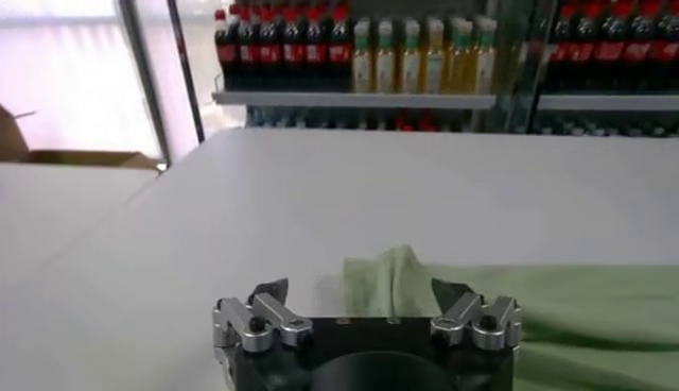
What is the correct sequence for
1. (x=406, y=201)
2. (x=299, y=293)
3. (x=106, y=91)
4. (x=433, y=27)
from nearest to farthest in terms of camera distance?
1. (x=299, y=293)
2. (x=406, y=201)
3. (x=433, y=27)
4. (x=106, y=91)

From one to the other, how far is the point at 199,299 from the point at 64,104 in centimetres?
226.8

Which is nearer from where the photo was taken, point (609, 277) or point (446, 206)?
point (609, 277)

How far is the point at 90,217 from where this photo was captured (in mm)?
389

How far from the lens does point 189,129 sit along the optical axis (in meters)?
1.894

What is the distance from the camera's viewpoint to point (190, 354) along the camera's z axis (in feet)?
0.795

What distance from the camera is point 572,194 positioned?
41.4 centimetres

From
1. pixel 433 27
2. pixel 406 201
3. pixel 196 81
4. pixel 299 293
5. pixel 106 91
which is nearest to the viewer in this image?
pixel 299 293

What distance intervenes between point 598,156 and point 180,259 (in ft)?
1.840

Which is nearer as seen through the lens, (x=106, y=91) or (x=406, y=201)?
(x=406, y=201)

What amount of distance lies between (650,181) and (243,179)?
1.707 ft

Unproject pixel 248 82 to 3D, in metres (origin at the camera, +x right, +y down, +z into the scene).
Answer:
(-0.293, -0.383, 1.128)

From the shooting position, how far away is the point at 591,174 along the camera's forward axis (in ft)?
1.487

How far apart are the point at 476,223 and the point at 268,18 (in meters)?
0.980

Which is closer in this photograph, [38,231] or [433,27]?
[38,231]

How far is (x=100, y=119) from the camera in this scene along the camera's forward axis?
195.7cm

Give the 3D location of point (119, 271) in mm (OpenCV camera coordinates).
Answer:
(-200, 63, 315)

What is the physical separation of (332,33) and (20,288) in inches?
37.62

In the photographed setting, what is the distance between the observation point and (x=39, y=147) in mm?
2077

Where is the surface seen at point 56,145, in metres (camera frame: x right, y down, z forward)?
(-1.679, -0.333, 2.057)

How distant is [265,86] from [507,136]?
798mm

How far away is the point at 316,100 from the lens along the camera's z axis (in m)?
1.100

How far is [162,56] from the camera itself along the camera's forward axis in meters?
1.727
